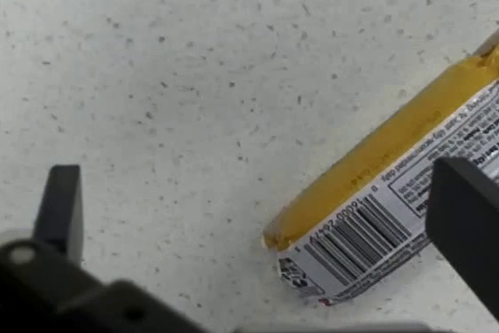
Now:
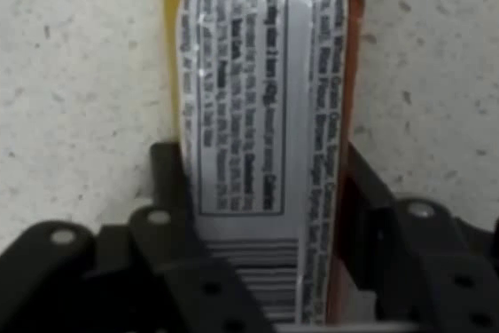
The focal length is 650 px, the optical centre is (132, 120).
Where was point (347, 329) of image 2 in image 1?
on the gripper
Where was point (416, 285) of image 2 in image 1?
on the gripper
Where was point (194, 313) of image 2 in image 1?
on the gripper
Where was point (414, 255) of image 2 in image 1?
on the gripper
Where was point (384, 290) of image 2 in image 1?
on the gripper
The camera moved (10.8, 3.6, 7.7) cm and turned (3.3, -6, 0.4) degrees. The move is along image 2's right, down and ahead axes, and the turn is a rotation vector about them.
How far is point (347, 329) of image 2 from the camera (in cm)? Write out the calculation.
Match in image 1: it moves with the camera, so can't triangulate
Depth ≈ 9.9 cm
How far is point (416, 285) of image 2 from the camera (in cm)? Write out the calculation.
Match in image 1: it moves with the camera, so can't triangulate
Depth ≈ 10.0 cm
